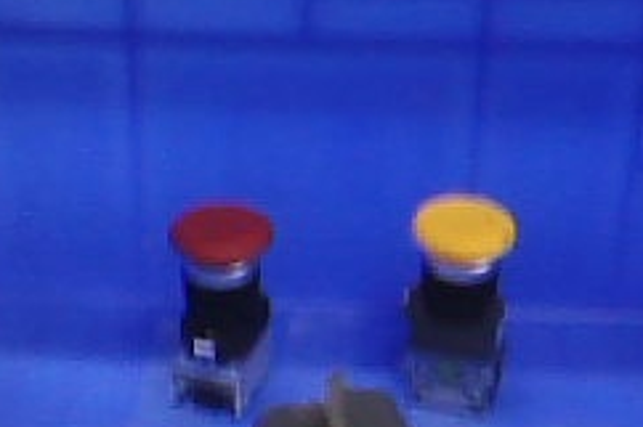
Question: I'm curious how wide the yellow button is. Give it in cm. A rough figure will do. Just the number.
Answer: 4

